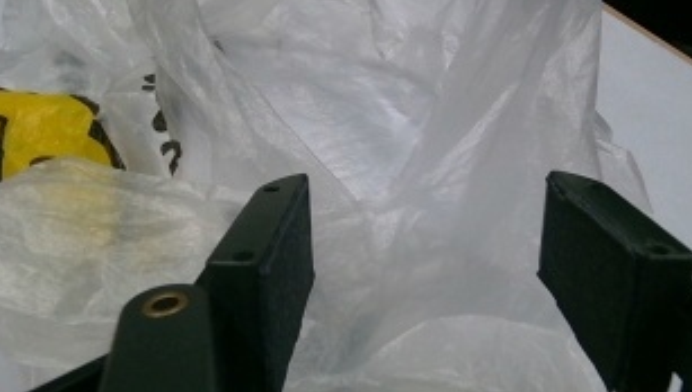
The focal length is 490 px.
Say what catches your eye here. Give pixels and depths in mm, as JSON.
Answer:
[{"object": "plastic bag", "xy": [361, 50], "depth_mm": 273}]

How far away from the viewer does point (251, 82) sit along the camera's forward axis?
258mm

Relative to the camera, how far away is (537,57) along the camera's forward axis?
16.4 cm

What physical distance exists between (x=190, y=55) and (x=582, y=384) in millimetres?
178

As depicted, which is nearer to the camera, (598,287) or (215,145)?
(598,287)

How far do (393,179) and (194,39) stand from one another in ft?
0.37

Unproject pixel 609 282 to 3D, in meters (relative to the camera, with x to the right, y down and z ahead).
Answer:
(0.043, 0.014, 0.076)

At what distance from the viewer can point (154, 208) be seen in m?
0.17

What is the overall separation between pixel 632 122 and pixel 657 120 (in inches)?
0.88

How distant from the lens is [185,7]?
146 millimetres

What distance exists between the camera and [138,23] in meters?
0.17

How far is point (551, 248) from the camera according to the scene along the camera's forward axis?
10.2 centimetres

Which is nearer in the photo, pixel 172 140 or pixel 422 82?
pixel 172 140

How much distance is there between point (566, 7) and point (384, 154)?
10.8 centimetres

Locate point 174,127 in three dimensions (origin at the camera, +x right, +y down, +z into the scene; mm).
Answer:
(-56, -23, 166)

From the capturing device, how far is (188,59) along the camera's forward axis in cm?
14.9

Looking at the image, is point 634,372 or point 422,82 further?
point 422,82

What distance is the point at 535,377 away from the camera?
17.8 centimetres
